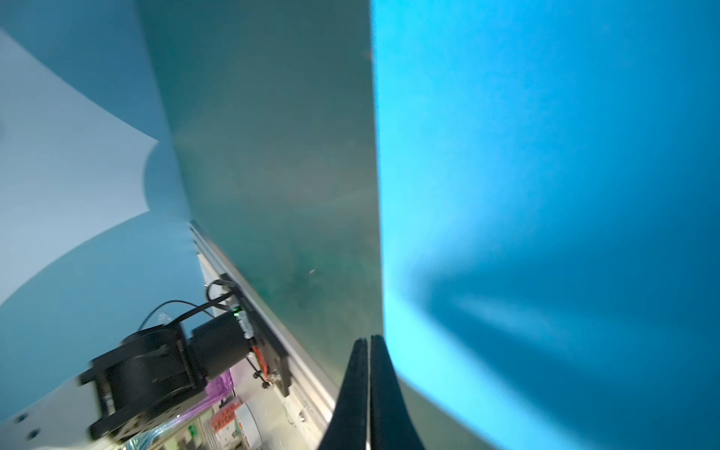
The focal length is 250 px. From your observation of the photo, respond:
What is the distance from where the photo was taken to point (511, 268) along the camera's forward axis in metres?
0.08

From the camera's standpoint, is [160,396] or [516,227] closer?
[516,227]

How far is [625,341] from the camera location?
63 millimetres

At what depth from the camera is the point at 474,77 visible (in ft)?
0.23

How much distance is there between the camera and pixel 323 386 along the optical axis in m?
0.23

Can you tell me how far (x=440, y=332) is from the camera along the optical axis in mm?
107

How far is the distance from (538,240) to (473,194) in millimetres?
21

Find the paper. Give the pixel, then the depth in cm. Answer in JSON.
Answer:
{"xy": [546, 195], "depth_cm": 6.7}

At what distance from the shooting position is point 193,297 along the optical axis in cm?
59.4

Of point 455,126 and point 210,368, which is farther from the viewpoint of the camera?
point 210,368

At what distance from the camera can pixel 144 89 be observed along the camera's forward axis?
430 millimetres

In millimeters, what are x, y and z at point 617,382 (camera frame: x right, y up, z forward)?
(67, -43, 67)

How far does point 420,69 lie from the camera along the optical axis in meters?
0.08

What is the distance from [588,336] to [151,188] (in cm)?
62.2

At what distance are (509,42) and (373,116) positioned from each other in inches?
1.99

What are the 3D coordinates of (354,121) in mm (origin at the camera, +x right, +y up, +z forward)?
(-4, 36, 109)

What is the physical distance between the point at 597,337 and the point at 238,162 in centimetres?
24.8

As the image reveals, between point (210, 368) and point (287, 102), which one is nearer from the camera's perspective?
point (287, 102)
